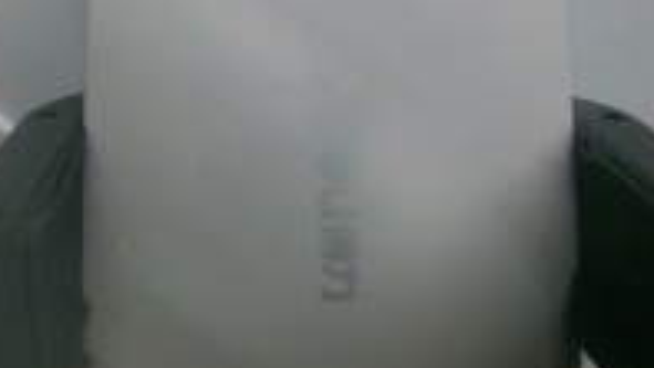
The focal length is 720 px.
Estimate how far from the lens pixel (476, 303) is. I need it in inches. Estimated at 3.4 in.
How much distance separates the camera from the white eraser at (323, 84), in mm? 84 mm.
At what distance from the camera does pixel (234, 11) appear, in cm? The depth is 8.3 cm.
